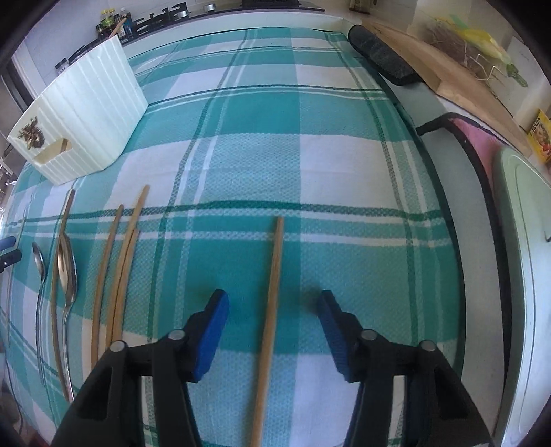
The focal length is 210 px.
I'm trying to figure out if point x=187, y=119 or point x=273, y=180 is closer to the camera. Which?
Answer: point x=273, y=180
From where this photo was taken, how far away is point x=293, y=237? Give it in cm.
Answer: 13.4 cm
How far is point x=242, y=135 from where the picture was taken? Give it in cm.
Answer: 17.0 cm
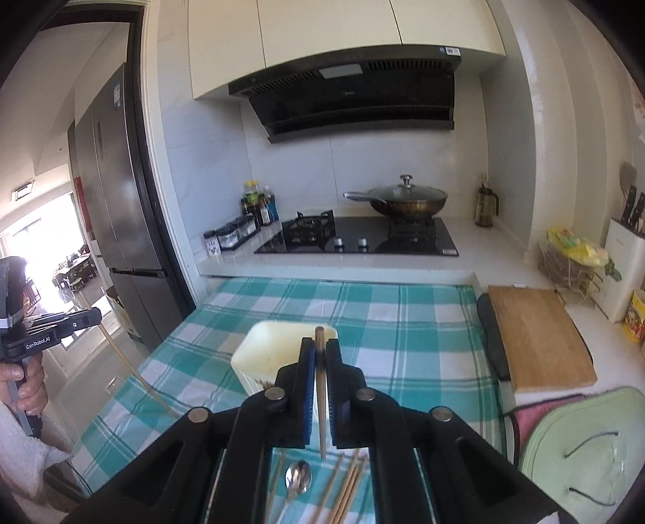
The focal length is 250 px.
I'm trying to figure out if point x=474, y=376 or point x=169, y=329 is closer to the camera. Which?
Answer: point x=474, y=376
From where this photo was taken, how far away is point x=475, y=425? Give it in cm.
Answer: 30.2 cm
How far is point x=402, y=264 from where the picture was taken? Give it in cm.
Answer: 71.1 cm
